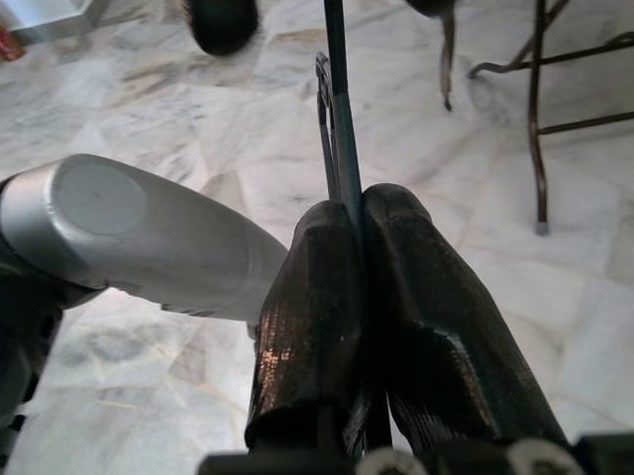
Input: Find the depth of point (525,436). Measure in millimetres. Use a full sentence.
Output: Point (525,436) has a depth from the camera of 61 millimetres.
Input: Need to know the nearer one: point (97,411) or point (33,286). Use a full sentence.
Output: In this photo, of point (97,411) and point (33,286), the one closer to the camera is point (33,286).
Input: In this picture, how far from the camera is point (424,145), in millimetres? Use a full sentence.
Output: The distance between the camera and point (424,145) comes out to 953 millimetres.
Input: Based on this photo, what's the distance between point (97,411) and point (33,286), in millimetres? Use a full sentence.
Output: Point (97,411) and point (33,286) sit about 795 millimetres from each other.
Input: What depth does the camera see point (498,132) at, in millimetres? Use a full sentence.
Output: From the lens, point (498,132) is about 927 millimetres away.
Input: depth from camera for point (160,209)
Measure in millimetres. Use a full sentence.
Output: Relative to the camera, point (160,209) sits at a depth of 254 millimetres.
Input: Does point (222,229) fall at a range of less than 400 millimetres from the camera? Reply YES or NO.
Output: YES
